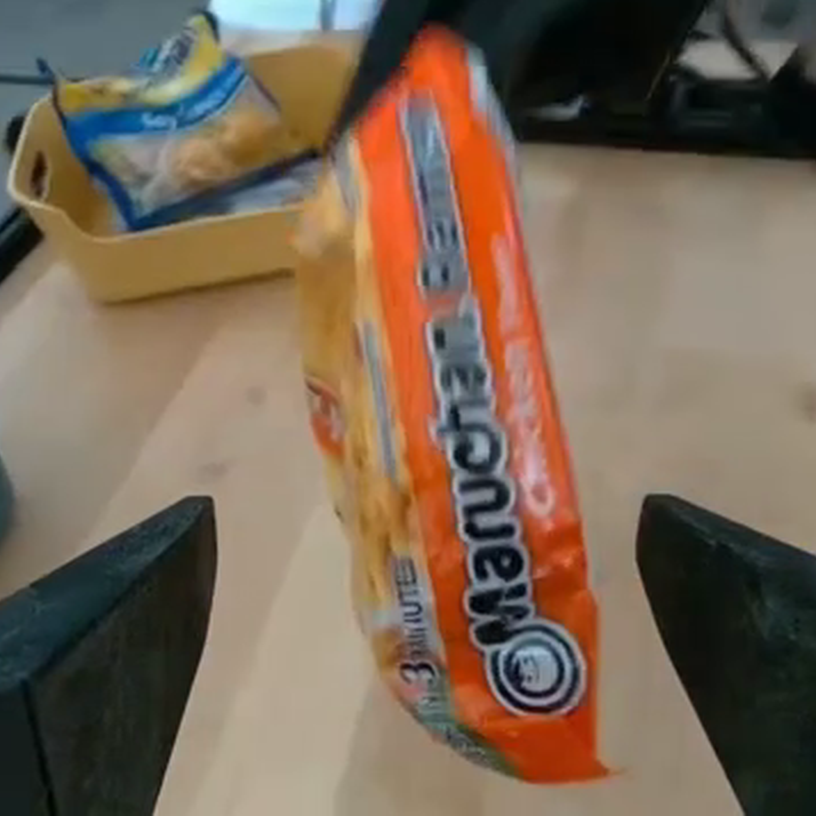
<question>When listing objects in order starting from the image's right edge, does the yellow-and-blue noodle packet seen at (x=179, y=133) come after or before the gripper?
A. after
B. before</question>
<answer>A</answer>
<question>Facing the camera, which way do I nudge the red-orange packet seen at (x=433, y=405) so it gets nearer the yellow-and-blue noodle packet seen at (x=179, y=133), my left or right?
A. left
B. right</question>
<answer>B</answer>
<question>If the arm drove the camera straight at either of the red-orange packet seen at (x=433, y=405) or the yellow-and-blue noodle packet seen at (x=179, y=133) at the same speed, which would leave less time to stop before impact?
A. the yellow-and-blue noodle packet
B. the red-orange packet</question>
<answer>B</answer>
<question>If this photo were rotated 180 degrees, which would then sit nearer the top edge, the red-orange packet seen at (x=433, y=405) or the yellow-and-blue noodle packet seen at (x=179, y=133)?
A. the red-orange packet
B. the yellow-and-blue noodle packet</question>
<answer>A</answer>
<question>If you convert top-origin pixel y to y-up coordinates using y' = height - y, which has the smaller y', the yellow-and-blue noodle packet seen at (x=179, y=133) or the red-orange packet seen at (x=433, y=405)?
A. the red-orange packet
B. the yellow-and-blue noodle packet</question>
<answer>A</answer>
